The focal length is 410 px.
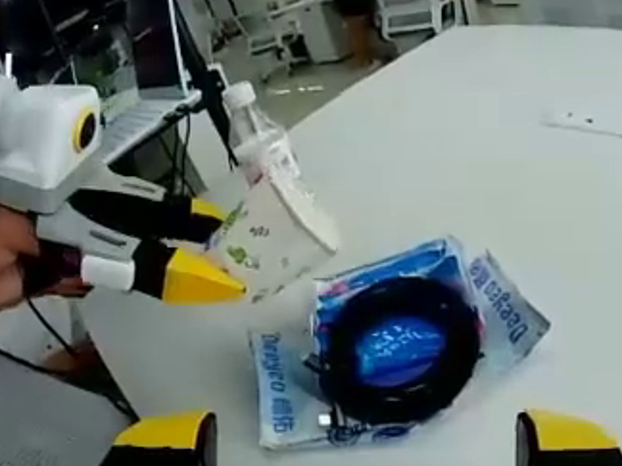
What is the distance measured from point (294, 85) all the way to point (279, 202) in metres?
3.977

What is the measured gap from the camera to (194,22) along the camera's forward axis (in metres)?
4.967

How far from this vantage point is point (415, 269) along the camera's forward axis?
0.316 meters

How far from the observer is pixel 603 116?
1.413 feet

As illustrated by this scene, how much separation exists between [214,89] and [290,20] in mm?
3916

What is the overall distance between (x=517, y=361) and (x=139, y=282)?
24.1 centimetres

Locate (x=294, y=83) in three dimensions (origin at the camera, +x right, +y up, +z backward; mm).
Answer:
(-189, 1534, -3961)

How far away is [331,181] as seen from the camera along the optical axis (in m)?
0.528

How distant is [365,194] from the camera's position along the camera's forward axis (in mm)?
473

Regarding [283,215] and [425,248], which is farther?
[425,248]

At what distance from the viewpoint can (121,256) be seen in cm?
20.8

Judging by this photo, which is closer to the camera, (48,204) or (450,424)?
(48,204)

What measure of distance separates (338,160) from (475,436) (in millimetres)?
431

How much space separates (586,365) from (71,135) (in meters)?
0.349

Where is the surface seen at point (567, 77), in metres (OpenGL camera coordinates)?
(0.434, 0.273, -0.558)

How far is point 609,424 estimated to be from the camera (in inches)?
6.92

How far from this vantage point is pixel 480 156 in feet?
1.494

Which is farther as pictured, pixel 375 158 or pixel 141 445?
pixel 375 158

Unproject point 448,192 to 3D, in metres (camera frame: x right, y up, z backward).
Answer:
(0.148, 0.044, -0.421)

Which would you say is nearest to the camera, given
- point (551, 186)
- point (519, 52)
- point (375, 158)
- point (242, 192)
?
point (551, 186)

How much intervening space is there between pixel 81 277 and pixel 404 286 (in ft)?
0.738

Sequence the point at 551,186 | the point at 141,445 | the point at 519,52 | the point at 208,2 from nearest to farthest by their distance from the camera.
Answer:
the point at 141,445 < the point at 551,186 < the point at 519,52 < the point at 208,2

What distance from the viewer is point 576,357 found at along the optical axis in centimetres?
22.2
